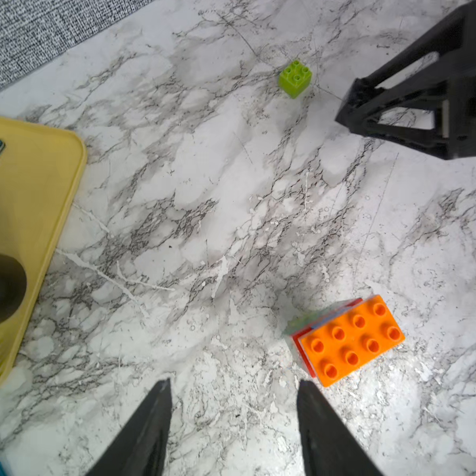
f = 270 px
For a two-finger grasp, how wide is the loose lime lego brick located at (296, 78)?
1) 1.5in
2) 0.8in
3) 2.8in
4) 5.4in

1

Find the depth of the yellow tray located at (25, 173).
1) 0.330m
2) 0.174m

1

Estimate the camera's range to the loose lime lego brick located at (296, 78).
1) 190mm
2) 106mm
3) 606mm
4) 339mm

4

